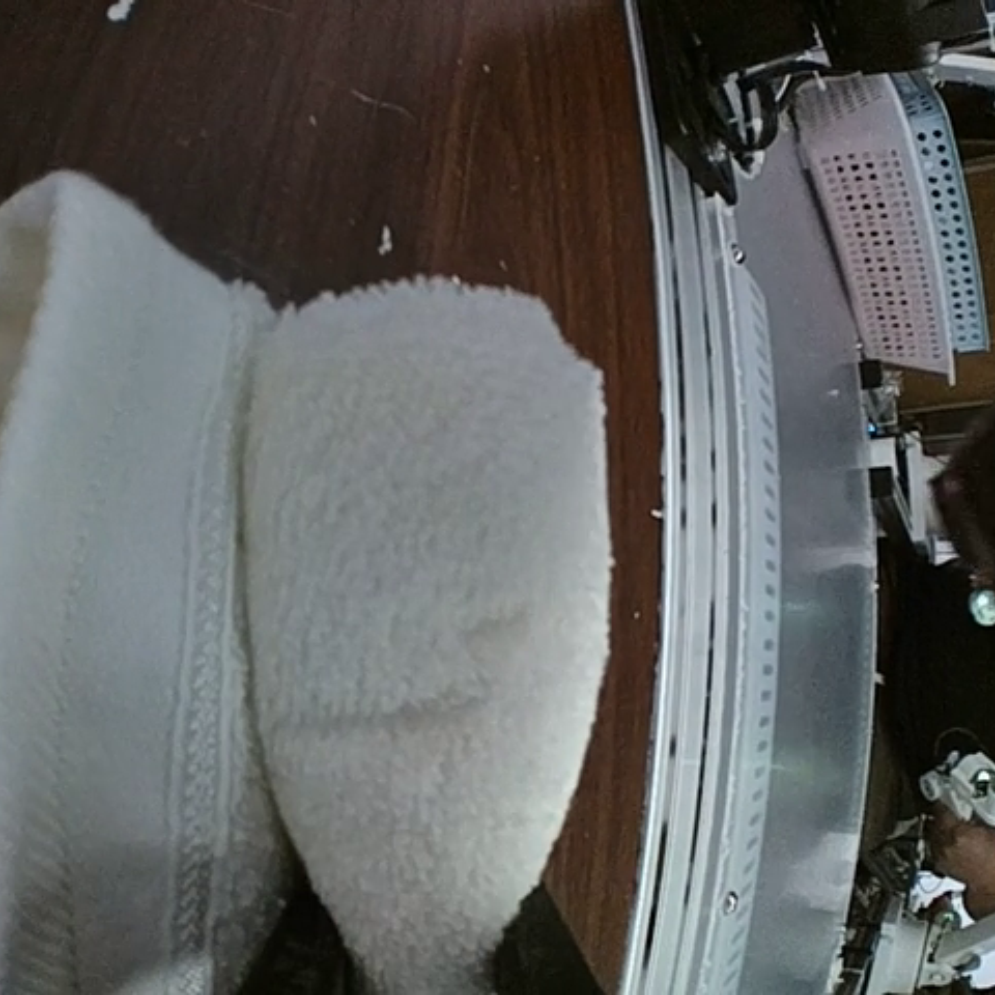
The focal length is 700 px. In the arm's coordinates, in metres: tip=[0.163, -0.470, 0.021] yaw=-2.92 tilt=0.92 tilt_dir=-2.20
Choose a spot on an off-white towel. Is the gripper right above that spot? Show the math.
Off-white towel: at (425, 498)
Where the gripper would land: (341, 849)
Gap right in the image: about -0.019 m (measured in the arm's xy plane; from this camera angle, the point appears right of the landing spot)
Gap up in the image: about 0.052 m
Image right, in the arm's axes = (cos(yaw), sin(yaw)) = (cos(-2.92), sin(-2.92)) = (-0.976, -0.220)
Image up, in the arm's axes = (-sin(yaw), cos(yaw)) = (0.220, -0.976)
Move = gap right * image right + gap up * image up = -0.019 * (-0.976, -0.220) + 0.052 * (0.220, -0.976) = (0.030, -0.047) m
New position = tip + move = (0.163, -0.470) + (0.030, -0.047) = (0.193, -0.517) m
Length of the move = sqrt(0.030^2 + (-0.047)^2) = 0.056 m
Lined up (within 0.02 m)? 0.056 >= 0.02, so no
